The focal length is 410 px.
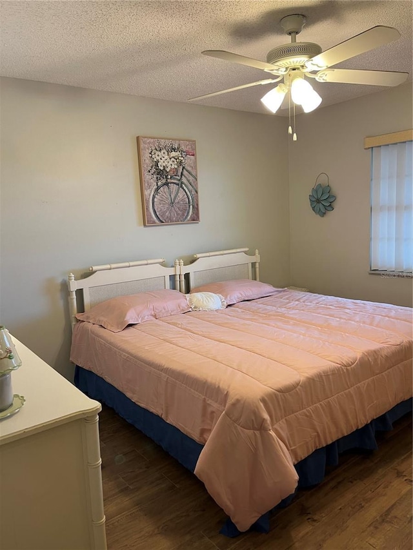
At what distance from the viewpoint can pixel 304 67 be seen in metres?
2.19

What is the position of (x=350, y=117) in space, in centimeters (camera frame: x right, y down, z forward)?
(142, -156, 408)

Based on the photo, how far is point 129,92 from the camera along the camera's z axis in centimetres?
345

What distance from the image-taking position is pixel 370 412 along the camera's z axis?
2275 mm

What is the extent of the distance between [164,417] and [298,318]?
1.33m

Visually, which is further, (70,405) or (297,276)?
(297,276)

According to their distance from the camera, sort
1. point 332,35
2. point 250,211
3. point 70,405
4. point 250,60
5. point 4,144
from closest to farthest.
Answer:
point 70,405 → point 250,60 → point 332,35 → point 4,144 → point 250,211

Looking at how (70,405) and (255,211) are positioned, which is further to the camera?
(255,211)

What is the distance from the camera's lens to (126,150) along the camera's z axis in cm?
354

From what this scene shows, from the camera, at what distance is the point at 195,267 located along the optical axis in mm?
3953

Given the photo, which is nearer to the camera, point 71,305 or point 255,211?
point 71,305

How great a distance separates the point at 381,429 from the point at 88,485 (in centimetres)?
189

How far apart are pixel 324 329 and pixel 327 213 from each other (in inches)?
78.3

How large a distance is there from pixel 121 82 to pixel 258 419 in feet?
8.77

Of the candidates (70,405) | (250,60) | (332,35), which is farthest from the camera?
(332,35)

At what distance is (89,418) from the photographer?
138 centimetres

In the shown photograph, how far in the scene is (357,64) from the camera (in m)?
3.02

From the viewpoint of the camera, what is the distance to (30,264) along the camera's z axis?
3137 mm

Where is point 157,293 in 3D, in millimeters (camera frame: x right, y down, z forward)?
(-413, 153, 3488)

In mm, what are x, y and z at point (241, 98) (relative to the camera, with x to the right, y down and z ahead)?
(322, -1620, 3771)

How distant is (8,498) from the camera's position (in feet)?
4.10

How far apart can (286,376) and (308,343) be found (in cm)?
54

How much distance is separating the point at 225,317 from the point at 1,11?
234 centimetres
